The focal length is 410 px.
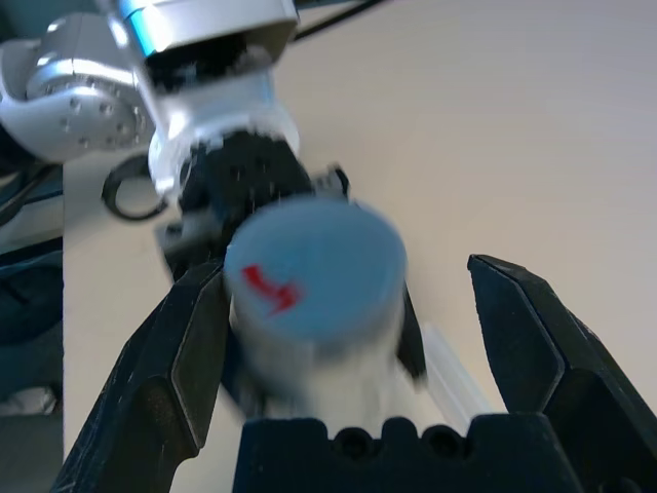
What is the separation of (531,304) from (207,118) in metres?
0.133

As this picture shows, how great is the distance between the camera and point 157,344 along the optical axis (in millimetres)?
81

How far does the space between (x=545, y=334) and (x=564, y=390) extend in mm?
11

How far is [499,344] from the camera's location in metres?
0.103

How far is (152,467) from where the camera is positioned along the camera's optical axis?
0.075 meters

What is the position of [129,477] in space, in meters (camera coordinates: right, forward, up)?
(-0.032, 0.067, -0.038)

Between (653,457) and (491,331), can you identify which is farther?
(491,331)

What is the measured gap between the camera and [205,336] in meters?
0.095

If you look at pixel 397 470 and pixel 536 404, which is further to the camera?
pixel 536 404

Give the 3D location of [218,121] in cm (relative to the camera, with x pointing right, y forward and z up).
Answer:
(-4.2, 16.3, 5.0)

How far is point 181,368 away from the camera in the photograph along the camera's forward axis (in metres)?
0.080

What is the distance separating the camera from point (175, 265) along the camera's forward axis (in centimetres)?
14.6

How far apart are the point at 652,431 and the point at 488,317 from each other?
47 mm

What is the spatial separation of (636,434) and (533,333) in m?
0.025

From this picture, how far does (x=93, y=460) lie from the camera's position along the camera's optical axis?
6.1 cm

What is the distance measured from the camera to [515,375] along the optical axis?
0.094 metres

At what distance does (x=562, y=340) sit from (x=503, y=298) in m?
0.022

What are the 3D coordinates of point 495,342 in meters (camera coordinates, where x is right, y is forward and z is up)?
(0.045, 0.105, -0.025)

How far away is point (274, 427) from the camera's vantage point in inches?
2.45

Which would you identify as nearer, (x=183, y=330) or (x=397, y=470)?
(x=397, y=470)
